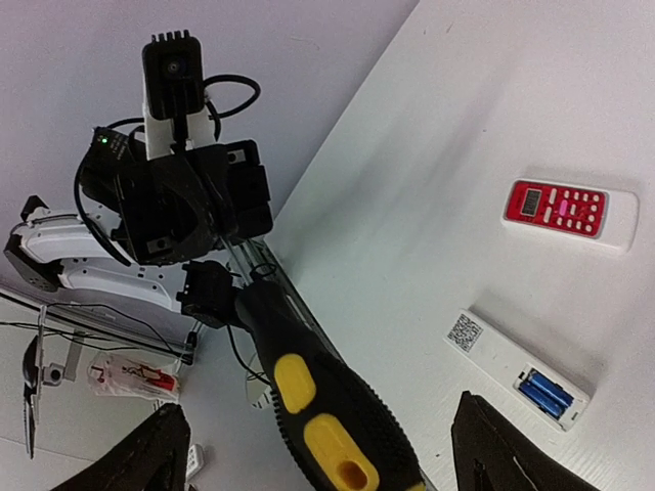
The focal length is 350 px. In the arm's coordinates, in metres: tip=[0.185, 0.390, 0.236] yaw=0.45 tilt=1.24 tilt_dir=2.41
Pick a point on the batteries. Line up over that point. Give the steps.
Batteries: pixel (544, 394)
Where the gripper would land: (538, 417)
Offset right in the picture ≈ 0.014 m
Offset up in the picture ≈ 0.017 m
Picture right, in the arm's axes = (cos(yaw), sin(yaw)) = (cos(0.45), sin(0.45)) = (0.900, 0.435)
Picture up, in the arm's axes = (-sin(yaw), cos(yaw)) = (-0.435, 0.900)
Move = offset right · picture right + offset up · picture up = 0.014 · (0.900, 0.435) + 0.017 · (-0.435, 0.900) = (0.005, 0.021) m
New position = tip + move = (0.185, 0.390) + (0.005, 0.021) = (0.190, 0.411) m
Length of the move = √(0.005² + 0.021²) = 0.022 m
Already lined up (within 0.02 m)? 0.022 ≥ 0.02, so no
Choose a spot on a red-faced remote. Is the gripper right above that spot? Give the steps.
Red-faced remote: pixel (569, 211)
Where the gripper would land: (538, 417)
Offset right in the picture ≈ 0.083 m
Offset up in the picture ≈ 0.156 m
Picture right, in the arm's axes = (cos(yaw), sin(yaw)) = (cos(0.45), sin(0.45)) = (0.900, 0.435)
Picture up, in the arm's axes = (-sin(yaw), cos(yaw)) = (-0.435, 0.900)
Move = offset right · picture right + offset up · picture up = 0.083 · (0.900, 0.435) + 0.156 · (-0.435, 0.900) = (0.007, 0.177) m
New position = tip + move = (0.185, 0.390) + (0.007, 0.177) = (0.192, 0.567) m
Length of the move = √(0.007² + 0.177²) = 0.177 m
Lined up (within 0.02 m)? 0.177 ≥ 0.02, so no
